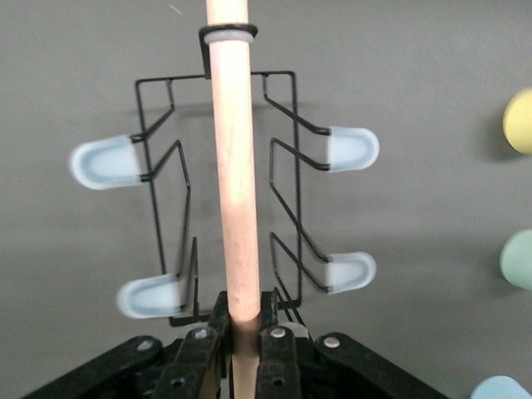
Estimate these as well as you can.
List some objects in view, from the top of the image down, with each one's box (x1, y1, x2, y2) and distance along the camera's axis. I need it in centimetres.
- black wire rack: [131, 71, 331, 327]; 36.8 cm
- light blue round object: [328, 126, 380, 172]; 14.3 cm
- light blue round object: [70, 135, 141, 190]; 12.7 cm

